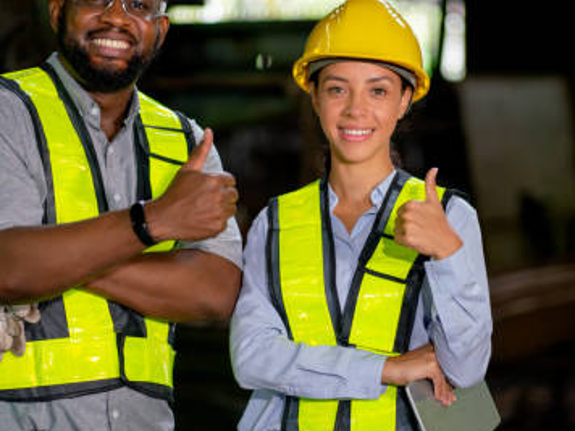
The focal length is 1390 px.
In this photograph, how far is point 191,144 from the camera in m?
2.70

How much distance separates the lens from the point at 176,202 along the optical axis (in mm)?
2299

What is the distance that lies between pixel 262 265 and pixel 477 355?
0.44m

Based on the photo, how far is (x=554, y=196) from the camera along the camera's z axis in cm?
978

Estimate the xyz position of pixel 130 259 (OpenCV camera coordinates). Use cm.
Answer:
(-27, 7, 240)

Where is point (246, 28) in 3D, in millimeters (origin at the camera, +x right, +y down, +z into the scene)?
(-241, -1097, 8162)

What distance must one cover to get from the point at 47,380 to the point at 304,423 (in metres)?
0.45

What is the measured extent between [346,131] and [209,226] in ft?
1.19

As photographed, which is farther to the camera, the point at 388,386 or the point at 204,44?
the point at 204,44

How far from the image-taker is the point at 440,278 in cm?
234

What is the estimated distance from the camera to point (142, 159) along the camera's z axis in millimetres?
2574

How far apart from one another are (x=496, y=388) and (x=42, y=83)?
24.7ft

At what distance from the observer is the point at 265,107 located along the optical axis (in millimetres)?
7778

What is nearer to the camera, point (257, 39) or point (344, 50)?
point (344, 50)

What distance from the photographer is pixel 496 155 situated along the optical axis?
959 cm

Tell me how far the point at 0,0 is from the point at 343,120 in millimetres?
14043

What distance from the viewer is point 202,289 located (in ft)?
8.19

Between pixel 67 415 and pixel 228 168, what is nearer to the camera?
pixel 67 415

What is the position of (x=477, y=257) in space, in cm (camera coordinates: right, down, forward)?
(33, 7, 240)

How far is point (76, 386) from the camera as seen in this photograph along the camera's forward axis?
2368 millimetres

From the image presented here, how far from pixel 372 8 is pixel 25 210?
0.75 metres
